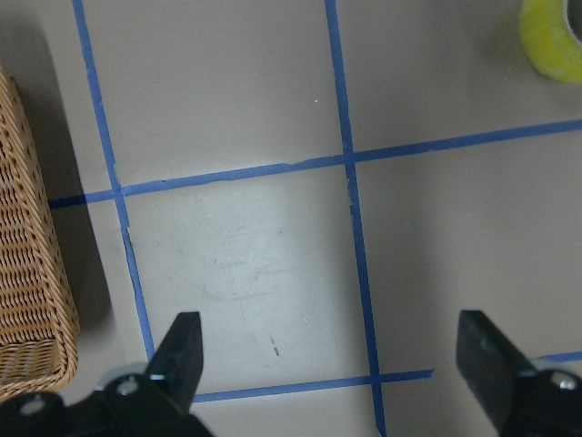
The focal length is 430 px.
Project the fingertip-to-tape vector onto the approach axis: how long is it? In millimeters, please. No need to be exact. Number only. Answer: 228
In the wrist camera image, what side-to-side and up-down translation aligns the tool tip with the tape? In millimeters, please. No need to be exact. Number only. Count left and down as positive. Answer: (-190, -155)
